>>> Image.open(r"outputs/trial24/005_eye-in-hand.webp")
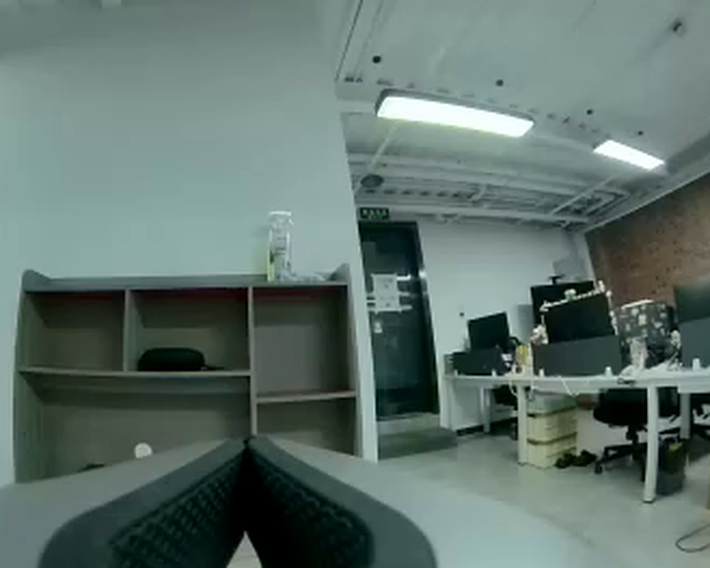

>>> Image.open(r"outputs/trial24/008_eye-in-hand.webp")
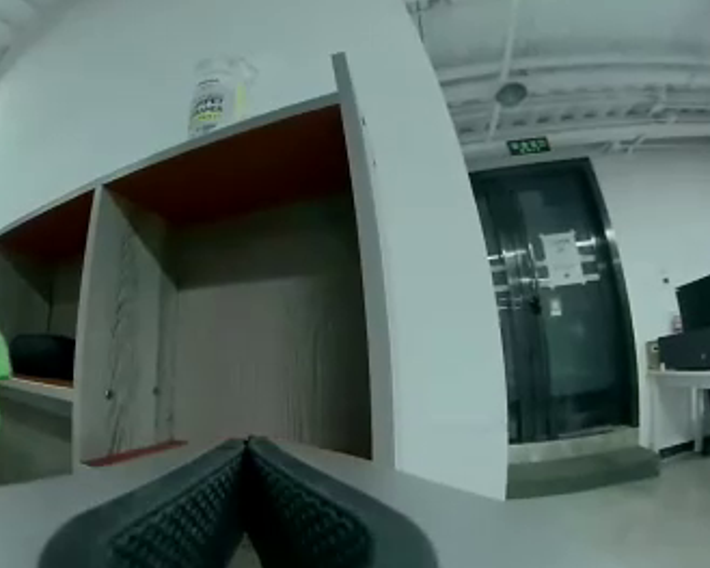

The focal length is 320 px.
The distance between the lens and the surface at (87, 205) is 282 mm.
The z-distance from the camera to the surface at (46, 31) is 767 mm.
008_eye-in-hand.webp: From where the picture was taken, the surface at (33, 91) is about 624 mm away.
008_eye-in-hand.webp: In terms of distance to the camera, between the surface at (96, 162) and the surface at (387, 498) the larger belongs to the surface at (96, 162).
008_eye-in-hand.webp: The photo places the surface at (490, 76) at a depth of 2044 mm.
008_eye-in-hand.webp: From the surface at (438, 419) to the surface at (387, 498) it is 229 mm.
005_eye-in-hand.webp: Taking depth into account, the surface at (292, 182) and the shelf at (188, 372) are 665 mm apart.
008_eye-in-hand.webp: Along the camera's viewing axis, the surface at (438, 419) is 284 mm out.
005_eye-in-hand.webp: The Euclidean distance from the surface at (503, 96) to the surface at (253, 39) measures 2125 mm.
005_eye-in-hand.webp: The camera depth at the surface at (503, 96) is 2446 mm.
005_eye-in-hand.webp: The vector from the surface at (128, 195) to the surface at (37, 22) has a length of 1276 mm.
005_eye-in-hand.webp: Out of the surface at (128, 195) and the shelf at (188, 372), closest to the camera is the shelf at (188, 372).
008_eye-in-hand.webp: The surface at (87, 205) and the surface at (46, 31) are 1476 mm apart.
